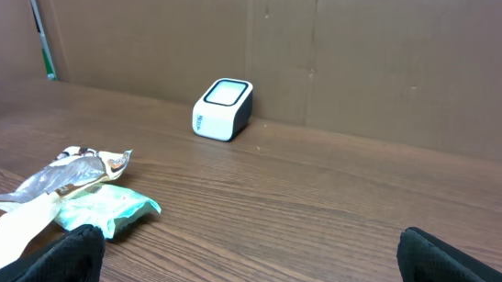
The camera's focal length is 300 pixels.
What's the horizontal offset of the teal pack at (107,208) from the tool tip in this view? No need to be exact. Use a full sentence.
The lateral shift required before the jaws line up with the teal pack at (107,208) is 17 centimetres left.
How far ahead of the fingertips, along the gripper's axis, is the snack bag at (7,217)? No need to be exact. Use a full sentence.
Along where the gripper points, the separation between its tips and the snack bag at (7,217) is 17 centimetres.
side-to-side offset of the snack bag at (7,217) from fingertips
No need to be exact. Use a full sentence.
The lateral shift required before the jaws line up with the snack bag at (7,217) is 27 centimetres left.
